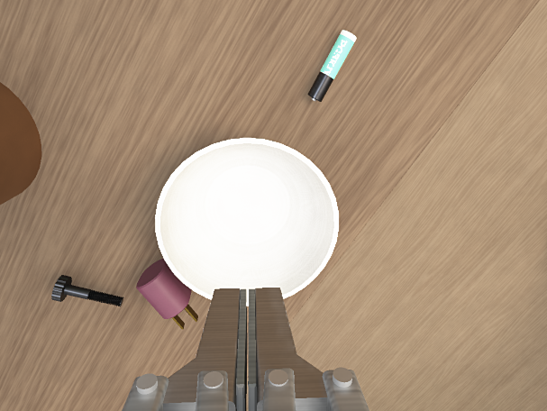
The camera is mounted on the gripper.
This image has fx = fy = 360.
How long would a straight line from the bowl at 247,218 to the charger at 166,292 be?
Estimated: 7.8 cm.

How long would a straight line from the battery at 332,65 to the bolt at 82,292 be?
Estimated: 24.1 cm.

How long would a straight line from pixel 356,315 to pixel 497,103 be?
Estimated: 80.7 cm.

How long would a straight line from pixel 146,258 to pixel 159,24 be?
Estimated: 16.4 cm.

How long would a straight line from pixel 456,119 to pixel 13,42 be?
Estimated: 110.5 cm.

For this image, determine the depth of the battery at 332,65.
It's roughly 23.1 cm from the lens.

